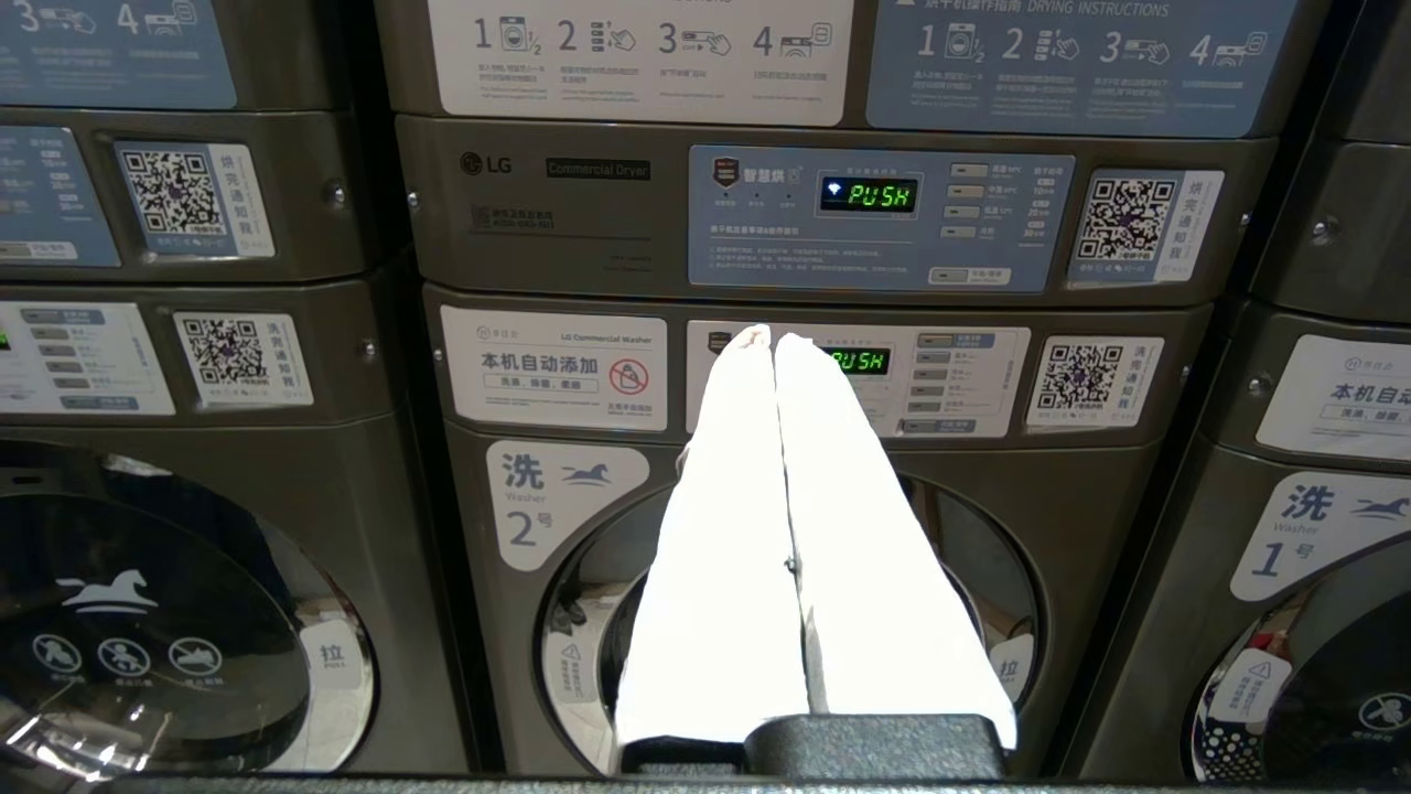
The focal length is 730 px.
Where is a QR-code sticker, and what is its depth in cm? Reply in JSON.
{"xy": [243, 345], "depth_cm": 61.4}
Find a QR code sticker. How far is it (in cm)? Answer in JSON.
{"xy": [1129, 205], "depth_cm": 54.9}
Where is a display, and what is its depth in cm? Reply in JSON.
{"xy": [854, 194], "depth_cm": 53.8}
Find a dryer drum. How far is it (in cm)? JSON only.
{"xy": [595, 593], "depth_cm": 73.7}
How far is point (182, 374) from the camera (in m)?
0.624
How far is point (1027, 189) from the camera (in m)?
0.536
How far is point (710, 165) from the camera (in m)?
0.528
